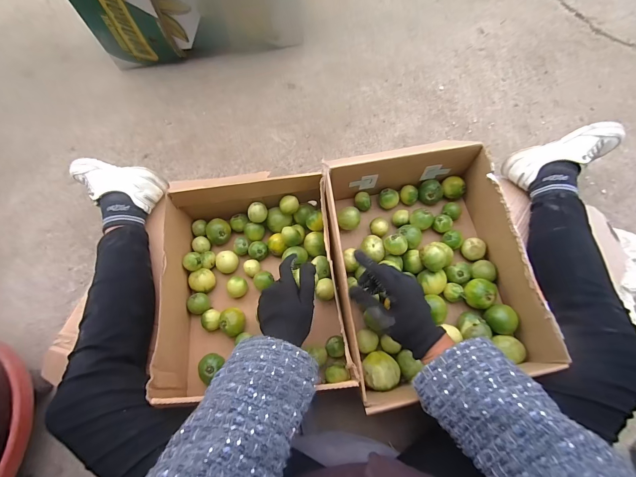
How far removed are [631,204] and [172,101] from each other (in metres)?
1.187

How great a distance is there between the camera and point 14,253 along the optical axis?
0.717 meters

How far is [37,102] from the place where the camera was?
91.9cm

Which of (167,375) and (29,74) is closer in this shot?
(167,375)

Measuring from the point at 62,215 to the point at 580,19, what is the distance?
5.238ft

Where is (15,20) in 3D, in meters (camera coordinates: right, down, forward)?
(-1.059, -0.764, 1.088)

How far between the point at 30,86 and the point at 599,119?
162.7 centimetres

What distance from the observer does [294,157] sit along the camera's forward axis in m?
0.797

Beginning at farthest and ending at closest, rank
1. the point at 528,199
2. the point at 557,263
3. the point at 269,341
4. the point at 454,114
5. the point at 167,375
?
1. the point at 454,114
2. the point at 528,199
3. the point at 557,263
4. the point at 167,375
5. the point at 269,341

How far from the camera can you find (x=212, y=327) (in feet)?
1.687

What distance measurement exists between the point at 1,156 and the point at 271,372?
1.017 m

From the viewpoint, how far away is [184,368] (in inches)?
19.73

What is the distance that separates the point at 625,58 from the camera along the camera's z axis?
2.958 feet

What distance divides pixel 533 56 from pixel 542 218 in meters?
0.679

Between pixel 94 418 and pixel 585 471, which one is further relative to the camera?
pixel 94 418

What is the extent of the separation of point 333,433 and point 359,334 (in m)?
0.172

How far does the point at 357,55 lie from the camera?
3.083 ft

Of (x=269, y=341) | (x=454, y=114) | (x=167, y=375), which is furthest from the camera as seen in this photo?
(x=454, y=114)

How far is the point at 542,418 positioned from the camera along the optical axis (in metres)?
0.301

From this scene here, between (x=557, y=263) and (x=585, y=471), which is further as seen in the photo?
(x=557, y=263)

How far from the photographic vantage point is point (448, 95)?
0.876 meters

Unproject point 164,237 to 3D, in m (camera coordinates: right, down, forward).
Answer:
(-0.243, -0.001, 0.493)

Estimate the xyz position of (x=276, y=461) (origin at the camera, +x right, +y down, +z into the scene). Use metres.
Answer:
(-0.043, 0.231, 0.322)
